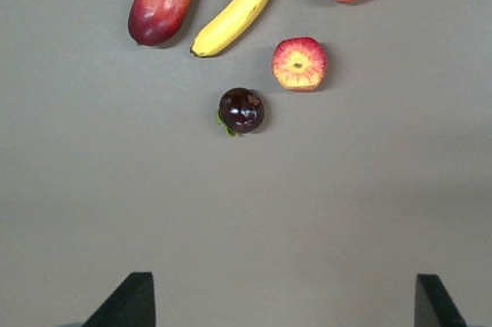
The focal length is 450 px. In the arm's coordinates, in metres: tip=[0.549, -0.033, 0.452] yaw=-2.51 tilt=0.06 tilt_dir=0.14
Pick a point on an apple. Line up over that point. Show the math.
Apple: pixel (300, 65)
Spot straight below the gripper: (323, 154)
Error right in the picture ≈ -0.024 m
Error up in the picture ≈ 0.118 m
Picture right, in the arm's axes = (cos(yaw), sin(yaw)) = (cos(-2.51), sin(-2.51)) = (-0.807, -0.590)
Picture up, in the arm's axes = (-sin(yaw), cos(yaw)) = (0.590, -0.807)
Move = error right × picture right + error up × picture up = -0.024 × (-0.807, -0.590) + 0.118 × (0.590, -0.807) = (0.089, -0.081) m
Goal = tip + move = (0.549, -0.033) + (0.089, -0.081) = (0.638, -0.114) m
Length of the move = √(0.089² + (-0.081)²) = 0.120 m
Lined up before moving (within 0.02 m)? 0.120 ≥ 0.02, so no
